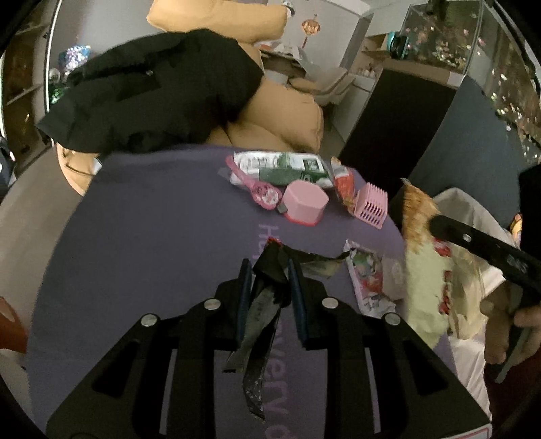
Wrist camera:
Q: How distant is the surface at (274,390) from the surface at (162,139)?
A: 39.6 centimeters.
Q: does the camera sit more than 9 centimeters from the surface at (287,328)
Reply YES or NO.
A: YES.
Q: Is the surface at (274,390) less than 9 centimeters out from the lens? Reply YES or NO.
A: NO.
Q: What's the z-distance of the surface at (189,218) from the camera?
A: 24.6 centimeters.
